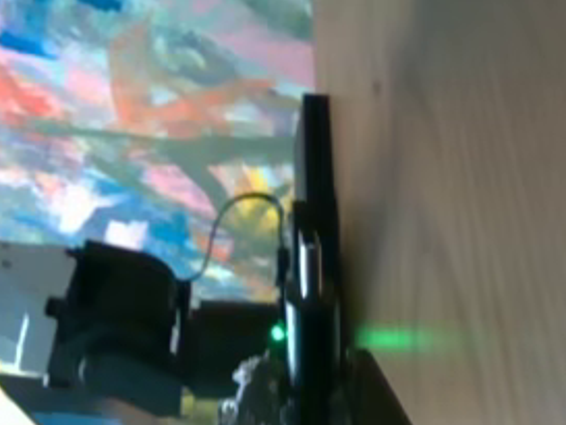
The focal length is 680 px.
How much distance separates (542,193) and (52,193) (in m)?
1.272

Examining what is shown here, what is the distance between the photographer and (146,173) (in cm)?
127.1

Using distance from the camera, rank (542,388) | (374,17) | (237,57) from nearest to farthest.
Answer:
1. (542,388)
2. (374,17)
3. (237,57)

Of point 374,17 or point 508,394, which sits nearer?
point 508,394

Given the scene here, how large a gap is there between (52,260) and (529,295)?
0.312 metres

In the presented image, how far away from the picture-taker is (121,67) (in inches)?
40.96

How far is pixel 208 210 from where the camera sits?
1369 mm

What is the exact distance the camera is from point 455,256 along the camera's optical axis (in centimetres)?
21.8

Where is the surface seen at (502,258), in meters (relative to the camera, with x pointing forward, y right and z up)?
(0.180, 0.059, -0.012)

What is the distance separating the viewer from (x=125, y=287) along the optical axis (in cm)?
41.1

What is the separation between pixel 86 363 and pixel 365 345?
6.38 inches

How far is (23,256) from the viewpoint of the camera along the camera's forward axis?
401mm

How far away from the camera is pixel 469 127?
209 mm

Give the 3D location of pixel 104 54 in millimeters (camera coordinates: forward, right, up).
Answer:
(1019, -273, 242)

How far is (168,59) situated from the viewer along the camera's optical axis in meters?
1.022

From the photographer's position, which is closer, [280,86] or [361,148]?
[361,148]

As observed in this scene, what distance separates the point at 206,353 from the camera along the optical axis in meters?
0.406

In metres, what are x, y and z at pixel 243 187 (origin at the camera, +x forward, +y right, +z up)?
(1.305, -0.075, 0.050)

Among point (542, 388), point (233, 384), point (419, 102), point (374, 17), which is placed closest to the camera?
point (542, 388)

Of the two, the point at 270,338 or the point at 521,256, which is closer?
the point at 521,256

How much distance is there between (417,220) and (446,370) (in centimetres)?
6.5

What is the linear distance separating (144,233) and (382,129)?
3.837 feet

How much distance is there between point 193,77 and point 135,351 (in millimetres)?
724
